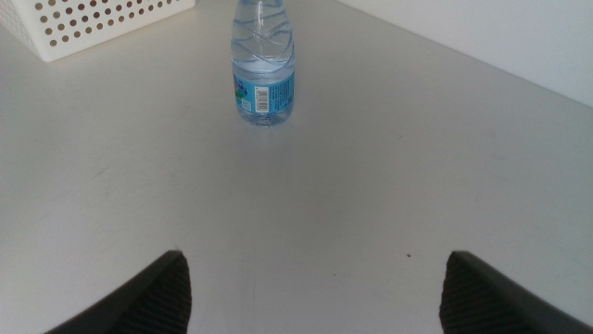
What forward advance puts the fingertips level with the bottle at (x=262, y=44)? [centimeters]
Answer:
31.5
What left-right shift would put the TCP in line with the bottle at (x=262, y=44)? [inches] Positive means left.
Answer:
1.5
